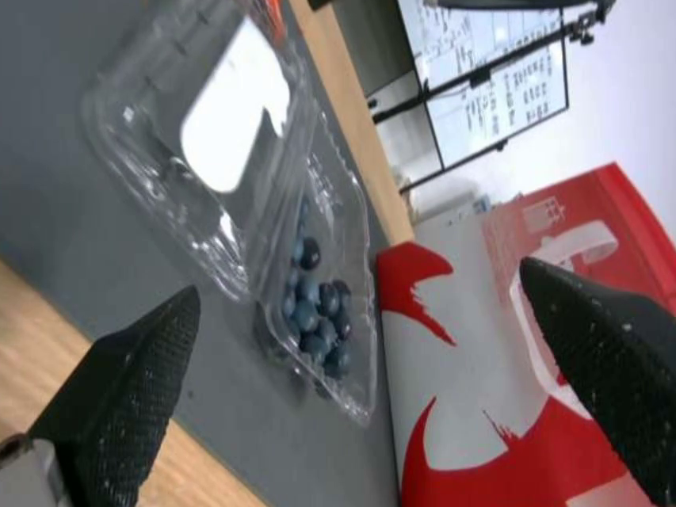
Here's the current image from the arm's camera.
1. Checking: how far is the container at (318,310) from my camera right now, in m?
0.264 meters
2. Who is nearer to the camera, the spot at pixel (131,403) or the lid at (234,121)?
the spot at pixel (131,403)
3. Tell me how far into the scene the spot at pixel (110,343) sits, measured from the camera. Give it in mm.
87 millimeters
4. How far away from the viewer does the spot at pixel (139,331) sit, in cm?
9.0 centimeters
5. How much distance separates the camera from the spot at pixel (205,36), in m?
0.222 meters
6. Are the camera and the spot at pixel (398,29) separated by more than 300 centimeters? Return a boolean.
false
